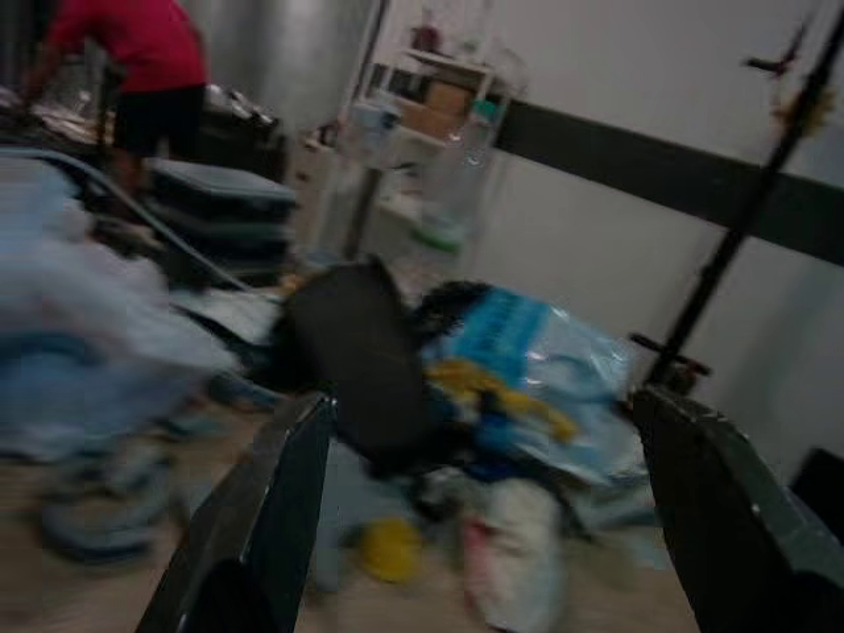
> So how far away from us is the small yellow cap at (363, 547) in this picture? Tell me briefly.
From the viewpoint of this photo, the small yellow cap at (363, 547) is 29.3 centimeters away.
> What's the actual width across the small yellow cap at (363, 547)? Tell me briefly.
In reality, the small yellow cap at (363, 547) is 3.4 centimeters wide.
